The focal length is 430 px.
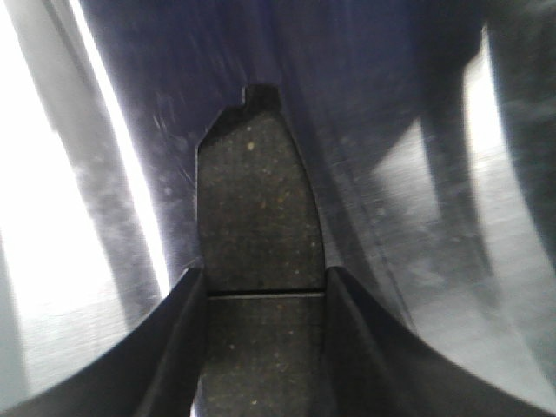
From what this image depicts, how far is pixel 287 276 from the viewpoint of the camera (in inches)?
4.53

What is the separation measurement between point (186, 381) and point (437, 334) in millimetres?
180

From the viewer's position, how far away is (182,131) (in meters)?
0.263

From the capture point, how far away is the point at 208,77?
0.272 metres

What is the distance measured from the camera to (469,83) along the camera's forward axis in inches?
10.70

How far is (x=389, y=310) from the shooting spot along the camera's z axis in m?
0.235

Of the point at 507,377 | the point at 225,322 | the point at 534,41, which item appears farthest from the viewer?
the point at 534,41

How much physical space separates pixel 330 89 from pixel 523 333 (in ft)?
0.573

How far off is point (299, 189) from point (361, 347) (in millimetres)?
46

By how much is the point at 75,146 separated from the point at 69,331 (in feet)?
0.349

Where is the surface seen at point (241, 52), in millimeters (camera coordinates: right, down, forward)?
(-17, -87, 275)

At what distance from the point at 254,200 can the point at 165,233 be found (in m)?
0.146

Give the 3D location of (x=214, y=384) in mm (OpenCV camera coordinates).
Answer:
(-14, 53, 117)

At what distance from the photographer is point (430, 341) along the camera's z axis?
0.751ft

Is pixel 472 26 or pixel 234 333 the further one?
pixel 472 26

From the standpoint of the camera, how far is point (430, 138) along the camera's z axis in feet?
0.867

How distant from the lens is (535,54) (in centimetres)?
27.2

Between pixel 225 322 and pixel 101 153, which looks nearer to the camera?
pixel 225 322

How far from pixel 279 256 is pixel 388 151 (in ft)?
0.550

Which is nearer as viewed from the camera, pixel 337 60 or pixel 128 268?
pixel 128 268

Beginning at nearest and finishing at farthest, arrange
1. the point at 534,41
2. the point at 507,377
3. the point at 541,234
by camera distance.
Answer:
the point at 507,377
the point at 541,234
the point at 534,41

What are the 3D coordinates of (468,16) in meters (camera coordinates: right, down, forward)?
(0.130, -0.112, 0.280)

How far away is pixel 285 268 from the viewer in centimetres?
11.5
